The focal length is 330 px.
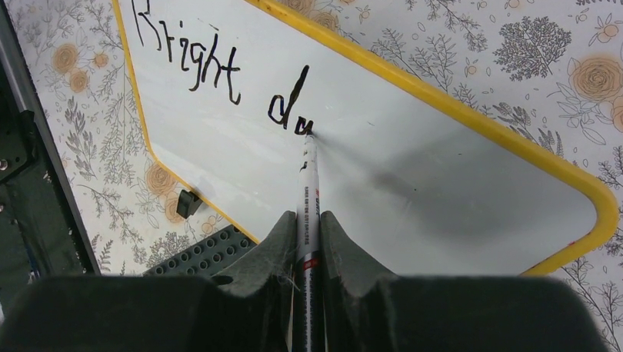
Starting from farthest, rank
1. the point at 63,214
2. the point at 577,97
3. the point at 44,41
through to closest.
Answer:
the point at 44,41
the point at 63,214
the point at 577,97

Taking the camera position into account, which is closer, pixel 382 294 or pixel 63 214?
pixel 382 294

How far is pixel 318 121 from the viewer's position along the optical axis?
176 millimetres

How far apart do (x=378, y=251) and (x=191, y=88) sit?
0.17 metres

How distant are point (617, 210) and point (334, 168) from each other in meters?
0.12

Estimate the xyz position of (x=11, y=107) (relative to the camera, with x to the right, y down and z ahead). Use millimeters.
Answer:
(-381, -86, 416)

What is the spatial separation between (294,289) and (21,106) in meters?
0.50

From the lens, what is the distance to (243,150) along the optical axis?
0.23 meters

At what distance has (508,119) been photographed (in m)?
0.29

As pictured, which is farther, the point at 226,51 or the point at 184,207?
the point at 184,207

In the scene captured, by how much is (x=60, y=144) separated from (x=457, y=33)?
46.3 cm

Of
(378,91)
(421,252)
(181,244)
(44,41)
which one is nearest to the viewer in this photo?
(378,91)

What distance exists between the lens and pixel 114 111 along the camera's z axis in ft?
1.28

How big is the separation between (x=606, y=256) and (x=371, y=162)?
239 mm

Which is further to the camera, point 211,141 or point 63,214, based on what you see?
point 63,214

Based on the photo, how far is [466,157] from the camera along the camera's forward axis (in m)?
0.14

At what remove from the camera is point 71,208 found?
38.7 cm

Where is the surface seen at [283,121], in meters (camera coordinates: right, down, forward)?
(-0.016, -0.031, 0.192)

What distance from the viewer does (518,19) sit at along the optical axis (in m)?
0.30

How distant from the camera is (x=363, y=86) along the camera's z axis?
0.15m

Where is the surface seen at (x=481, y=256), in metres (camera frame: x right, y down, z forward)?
(0.083, 0.039, 0.162)

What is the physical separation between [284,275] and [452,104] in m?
0.10

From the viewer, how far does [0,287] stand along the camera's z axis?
39.0 centimetres
